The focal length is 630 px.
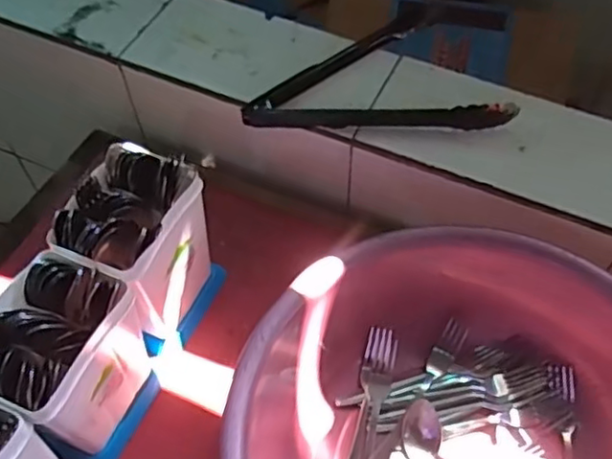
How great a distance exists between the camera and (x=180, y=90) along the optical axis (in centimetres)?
79.6

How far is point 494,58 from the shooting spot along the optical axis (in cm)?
137.2

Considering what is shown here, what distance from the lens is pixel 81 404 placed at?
50.2cm

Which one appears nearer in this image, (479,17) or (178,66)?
(178,66)

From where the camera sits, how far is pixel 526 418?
0.588 m

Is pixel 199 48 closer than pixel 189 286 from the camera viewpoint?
No

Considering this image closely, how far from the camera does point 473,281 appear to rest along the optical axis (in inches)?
24.36

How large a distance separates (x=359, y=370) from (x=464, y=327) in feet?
0.389

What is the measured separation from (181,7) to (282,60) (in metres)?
0.152

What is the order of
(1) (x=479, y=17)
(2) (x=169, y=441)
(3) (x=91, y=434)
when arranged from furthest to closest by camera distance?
(1) (x=479, y=17) → (2) (x=169, y=441) → (3) (x=91, y=434)

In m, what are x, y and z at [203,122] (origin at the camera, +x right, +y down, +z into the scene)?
(-0.128, -0.134, 0.803)

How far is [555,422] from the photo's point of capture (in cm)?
58.6

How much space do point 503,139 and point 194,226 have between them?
34.5 centimetres

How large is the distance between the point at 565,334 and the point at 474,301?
94mm

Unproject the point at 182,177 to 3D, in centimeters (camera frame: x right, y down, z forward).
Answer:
(-10.7, -4.4, 55.6)

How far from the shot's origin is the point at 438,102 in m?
0.728

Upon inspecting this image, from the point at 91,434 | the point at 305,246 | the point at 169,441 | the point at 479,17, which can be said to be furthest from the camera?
the point at 479,17

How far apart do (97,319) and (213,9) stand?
472 mm

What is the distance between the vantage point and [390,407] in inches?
23.60

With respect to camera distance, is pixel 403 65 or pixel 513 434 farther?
pixel 403 65

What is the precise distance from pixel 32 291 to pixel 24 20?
456 mm

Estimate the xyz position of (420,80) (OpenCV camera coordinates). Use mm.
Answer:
(136, -175, 747)

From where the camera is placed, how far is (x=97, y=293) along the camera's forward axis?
47.4cm
